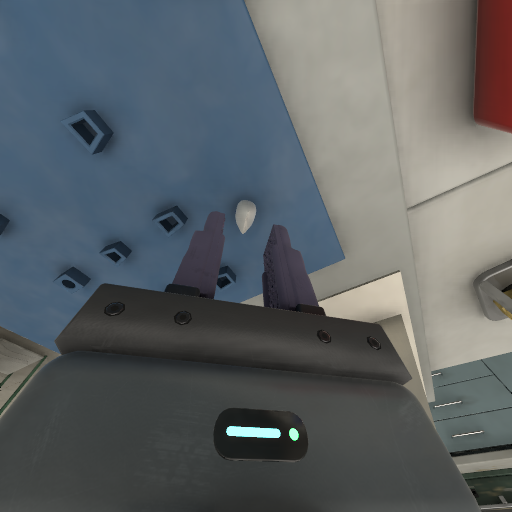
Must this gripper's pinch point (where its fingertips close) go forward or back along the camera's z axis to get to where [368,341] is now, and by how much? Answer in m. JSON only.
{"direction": "back", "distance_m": 0.084}

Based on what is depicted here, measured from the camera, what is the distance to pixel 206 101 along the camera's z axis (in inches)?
5.64

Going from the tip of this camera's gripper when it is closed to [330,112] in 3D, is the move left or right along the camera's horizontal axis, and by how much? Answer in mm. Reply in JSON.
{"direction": "right", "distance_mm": 63}

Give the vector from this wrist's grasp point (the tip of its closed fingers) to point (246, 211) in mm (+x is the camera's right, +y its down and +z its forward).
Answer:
(0, -20, 11)

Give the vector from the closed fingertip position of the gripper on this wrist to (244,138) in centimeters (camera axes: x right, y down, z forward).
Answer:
(-0.1, -7.3, 0.4)

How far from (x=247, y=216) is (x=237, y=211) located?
16 millimetres

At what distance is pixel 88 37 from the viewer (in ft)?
0.408

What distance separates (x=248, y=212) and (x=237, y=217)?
0.017 metres

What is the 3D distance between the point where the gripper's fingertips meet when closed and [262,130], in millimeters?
78

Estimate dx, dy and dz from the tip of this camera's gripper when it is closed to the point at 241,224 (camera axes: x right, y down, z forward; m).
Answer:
(-0.004, -0.011, 0.019)

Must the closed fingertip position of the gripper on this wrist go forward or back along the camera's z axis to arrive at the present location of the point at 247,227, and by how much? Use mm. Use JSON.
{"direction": "forward", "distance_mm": 21}

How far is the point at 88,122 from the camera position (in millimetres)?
138

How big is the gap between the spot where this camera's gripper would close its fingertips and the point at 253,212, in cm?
2.9

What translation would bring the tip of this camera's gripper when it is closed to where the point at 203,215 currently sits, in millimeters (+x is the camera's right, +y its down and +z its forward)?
(-40, -22, 40)

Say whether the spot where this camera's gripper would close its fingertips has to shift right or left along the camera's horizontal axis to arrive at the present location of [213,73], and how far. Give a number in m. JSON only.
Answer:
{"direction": "left", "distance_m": 0.020}

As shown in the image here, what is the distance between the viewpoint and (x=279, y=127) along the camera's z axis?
0.153 meters

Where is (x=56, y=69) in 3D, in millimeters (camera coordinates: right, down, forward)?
(-126, -117, 132)

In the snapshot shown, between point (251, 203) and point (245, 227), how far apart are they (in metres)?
0.023

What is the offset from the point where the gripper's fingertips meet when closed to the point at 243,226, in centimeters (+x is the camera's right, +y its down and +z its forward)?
(-0.2, -0.9, 1.7)

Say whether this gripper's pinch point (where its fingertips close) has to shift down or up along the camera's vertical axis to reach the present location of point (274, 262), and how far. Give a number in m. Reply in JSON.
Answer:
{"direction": "down", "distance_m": 0.018}
